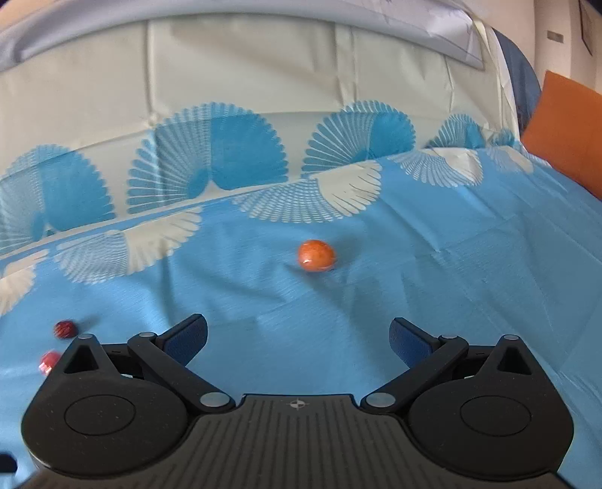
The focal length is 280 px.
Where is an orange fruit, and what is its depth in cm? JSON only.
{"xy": [316, 255], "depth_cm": 29.0}
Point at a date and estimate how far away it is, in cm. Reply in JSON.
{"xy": [65, 328], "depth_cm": 21.9}
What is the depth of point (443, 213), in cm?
38.4
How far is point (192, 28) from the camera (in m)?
0.302
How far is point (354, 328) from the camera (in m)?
0.236
